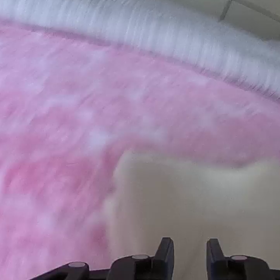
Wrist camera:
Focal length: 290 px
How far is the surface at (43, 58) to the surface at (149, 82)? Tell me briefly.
About 24.7 centimetres.
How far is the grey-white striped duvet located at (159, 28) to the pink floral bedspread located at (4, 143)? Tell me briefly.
About 56.9 centimetres.
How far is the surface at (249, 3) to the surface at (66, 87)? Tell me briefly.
About 200.5 centimetres.
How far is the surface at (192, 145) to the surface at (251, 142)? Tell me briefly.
About 15.4 centimetres.
